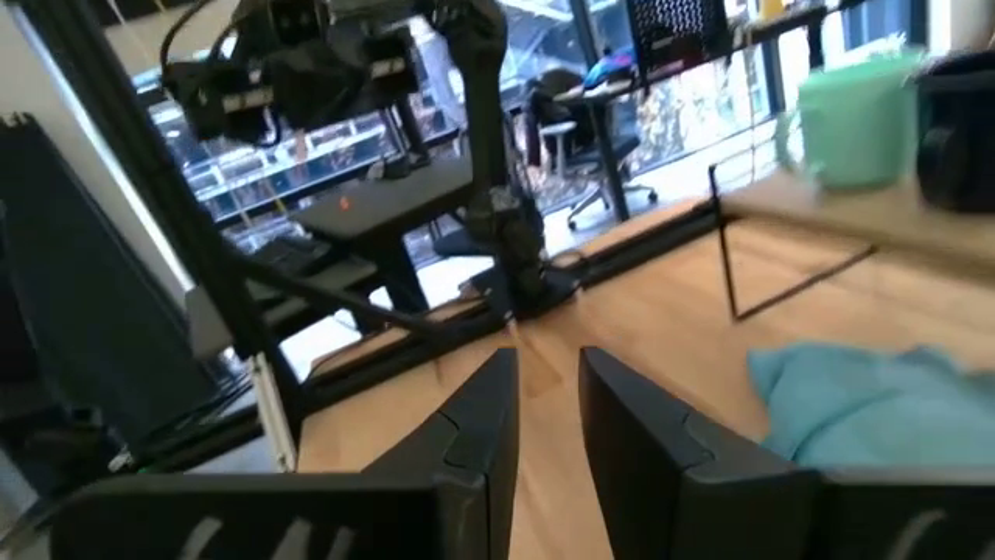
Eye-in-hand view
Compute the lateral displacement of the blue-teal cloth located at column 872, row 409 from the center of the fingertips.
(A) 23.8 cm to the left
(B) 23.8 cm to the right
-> B
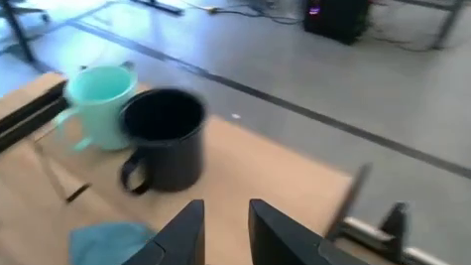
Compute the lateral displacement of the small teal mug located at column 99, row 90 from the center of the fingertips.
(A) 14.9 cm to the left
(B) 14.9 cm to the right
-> A
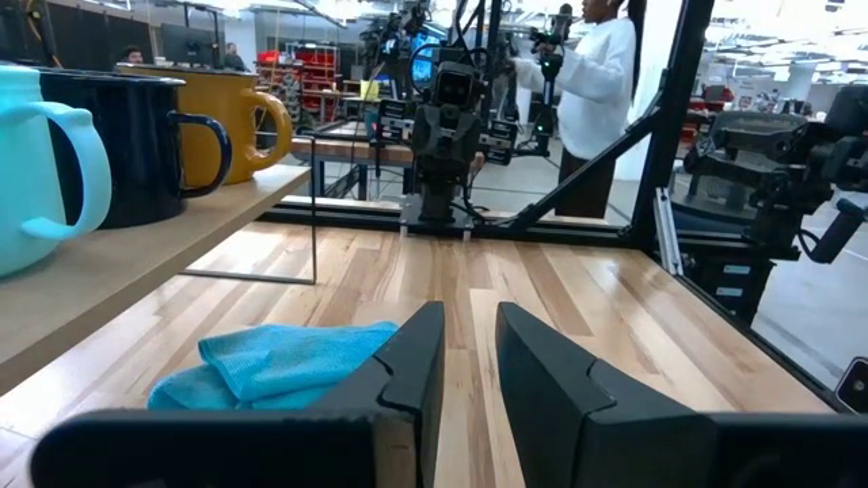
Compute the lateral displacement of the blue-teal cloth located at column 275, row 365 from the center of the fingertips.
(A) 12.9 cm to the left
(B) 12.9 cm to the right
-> A
